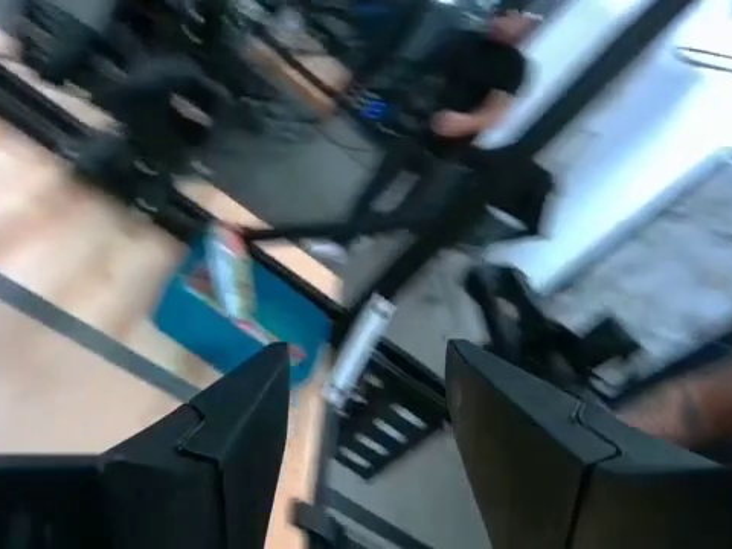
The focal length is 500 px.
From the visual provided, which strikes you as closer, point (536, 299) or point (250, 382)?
point (250, 382)

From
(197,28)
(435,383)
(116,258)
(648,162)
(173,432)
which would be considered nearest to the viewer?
(173,432)

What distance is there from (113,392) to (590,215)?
123.16 inches

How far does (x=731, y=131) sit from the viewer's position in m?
2.575

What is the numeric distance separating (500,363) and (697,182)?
3001 millimetres

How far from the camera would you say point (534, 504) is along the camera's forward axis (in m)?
0.072

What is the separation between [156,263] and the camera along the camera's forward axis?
0.571 meters

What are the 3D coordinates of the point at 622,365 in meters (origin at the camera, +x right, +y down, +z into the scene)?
(0.323, 0.115, 0.647)

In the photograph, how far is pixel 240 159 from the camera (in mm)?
2784

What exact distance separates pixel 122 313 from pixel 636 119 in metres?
3.227

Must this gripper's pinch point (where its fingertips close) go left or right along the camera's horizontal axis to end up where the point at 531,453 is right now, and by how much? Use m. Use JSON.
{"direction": "right", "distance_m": 0.022}

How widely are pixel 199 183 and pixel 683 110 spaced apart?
3047 mm

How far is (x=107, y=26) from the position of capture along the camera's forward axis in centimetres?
39.4

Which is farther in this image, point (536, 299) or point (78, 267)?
point (536, 299)

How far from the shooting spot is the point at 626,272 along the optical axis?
8.648 feet

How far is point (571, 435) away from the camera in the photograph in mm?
67

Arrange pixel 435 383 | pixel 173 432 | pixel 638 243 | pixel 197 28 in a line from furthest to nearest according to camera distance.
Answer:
1. pixel 638 243
2. pixel 435 383
3. pixel 197 28
4. pixel 173 432

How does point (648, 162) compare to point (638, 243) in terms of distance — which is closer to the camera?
point (638, 243)

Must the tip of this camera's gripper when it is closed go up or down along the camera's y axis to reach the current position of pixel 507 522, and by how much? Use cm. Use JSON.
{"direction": "down", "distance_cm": 2.0}

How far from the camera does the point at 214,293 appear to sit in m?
0.523

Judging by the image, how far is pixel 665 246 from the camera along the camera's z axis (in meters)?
2.513

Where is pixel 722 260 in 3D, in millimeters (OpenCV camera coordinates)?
(1514, -61, 2218)

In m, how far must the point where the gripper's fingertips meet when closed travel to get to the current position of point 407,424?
0.694

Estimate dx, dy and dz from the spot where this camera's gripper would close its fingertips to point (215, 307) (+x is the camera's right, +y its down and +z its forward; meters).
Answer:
(-0.154, 0.013, 0.381)

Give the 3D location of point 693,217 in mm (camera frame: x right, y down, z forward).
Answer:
(1561, -273, 2482)

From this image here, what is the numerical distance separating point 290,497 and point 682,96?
326.8 cm

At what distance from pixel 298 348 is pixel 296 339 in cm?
2.6
